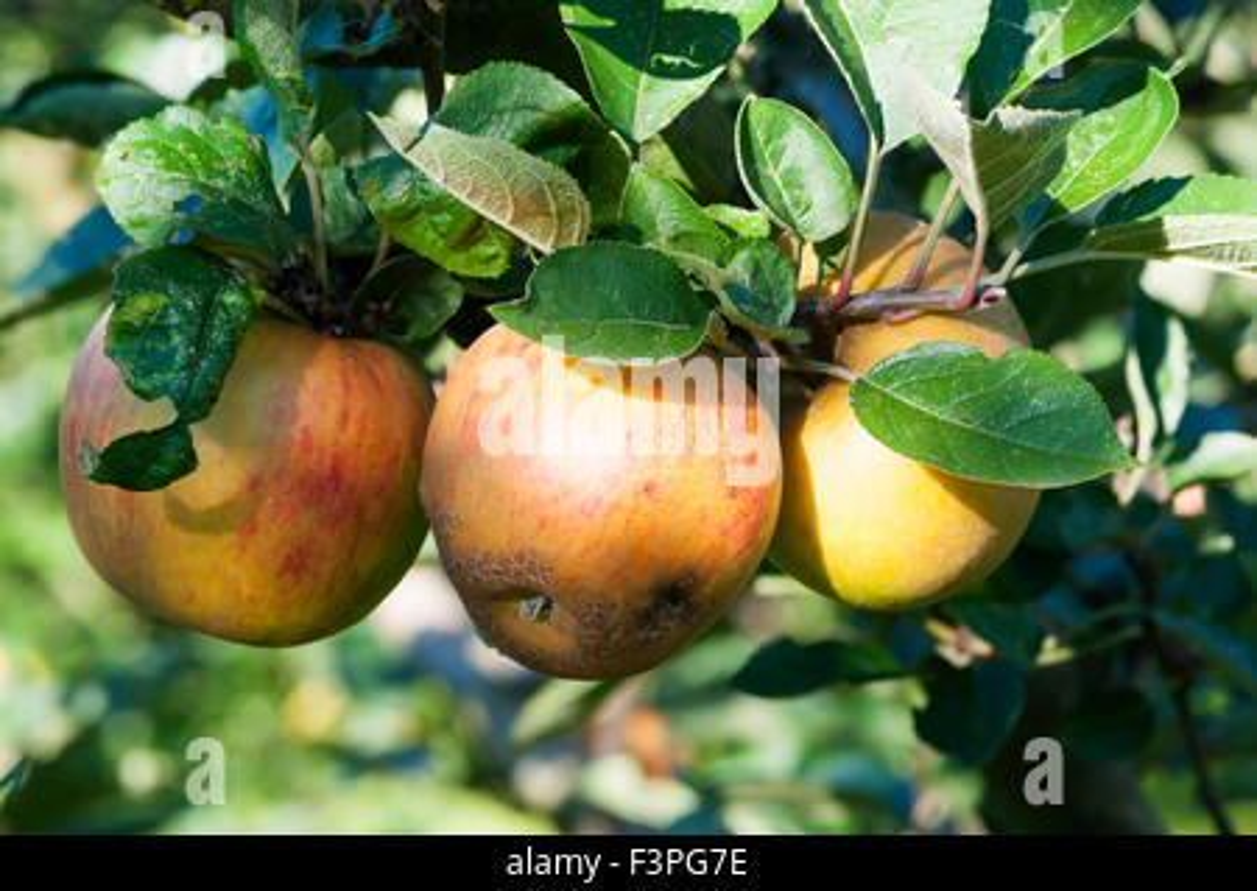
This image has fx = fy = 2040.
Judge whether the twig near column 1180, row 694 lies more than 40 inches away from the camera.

No

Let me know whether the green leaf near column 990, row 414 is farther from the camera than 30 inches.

No

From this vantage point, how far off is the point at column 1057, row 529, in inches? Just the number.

23

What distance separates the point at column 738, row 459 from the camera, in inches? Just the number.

17

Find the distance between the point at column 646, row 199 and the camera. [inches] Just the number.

17

